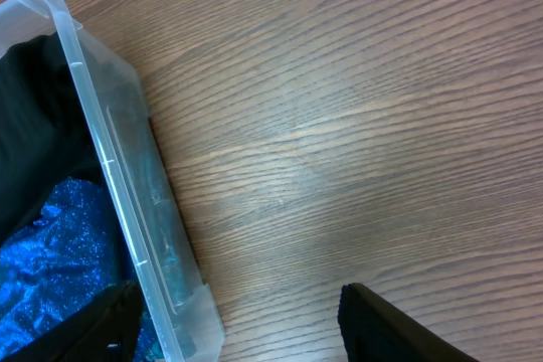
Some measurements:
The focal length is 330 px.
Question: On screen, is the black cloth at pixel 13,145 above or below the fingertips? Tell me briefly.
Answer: The black cloth at pixel 13,145 appears above the fingertips in the picture.

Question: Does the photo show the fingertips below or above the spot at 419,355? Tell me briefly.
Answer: In the photo, the fingertips are above the spot at 419,355.

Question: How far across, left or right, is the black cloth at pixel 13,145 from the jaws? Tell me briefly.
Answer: 0.18 m to the left, approximately.

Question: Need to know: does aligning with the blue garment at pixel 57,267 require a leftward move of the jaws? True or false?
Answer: true

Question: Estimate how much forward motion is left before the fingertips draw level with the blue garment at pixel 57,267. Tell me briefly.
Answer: 0.15 m or so.

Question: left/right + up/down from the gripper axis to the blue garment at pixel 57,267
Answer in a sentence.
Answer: It's 0.16 m to the left and 0.11 m down.

